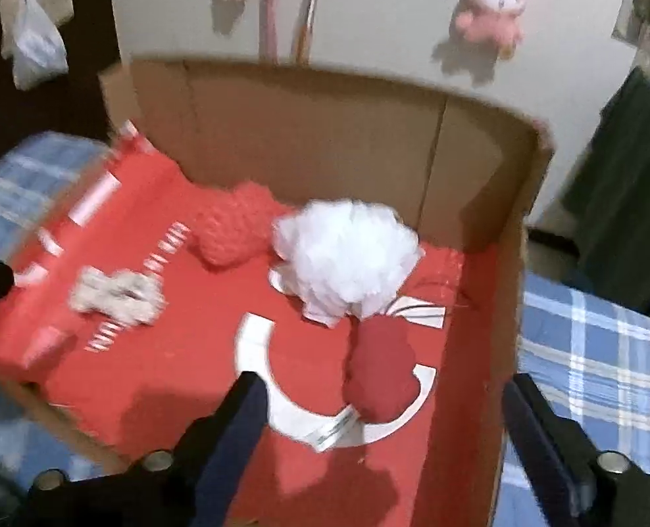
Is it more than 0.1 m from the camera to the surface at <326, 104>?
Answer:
Yes.
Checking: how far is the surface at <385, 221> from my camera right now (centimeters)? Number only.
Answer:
26.7
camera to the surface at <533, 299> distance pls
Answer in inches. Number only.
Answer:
12.0
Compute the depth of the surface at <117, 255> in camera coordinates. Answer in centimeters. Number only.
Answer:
32.5
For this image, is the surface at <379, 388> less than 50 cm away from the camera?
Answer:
Yes.
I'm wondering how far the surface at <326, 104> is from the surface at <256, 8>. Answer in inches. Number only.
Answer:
44.1
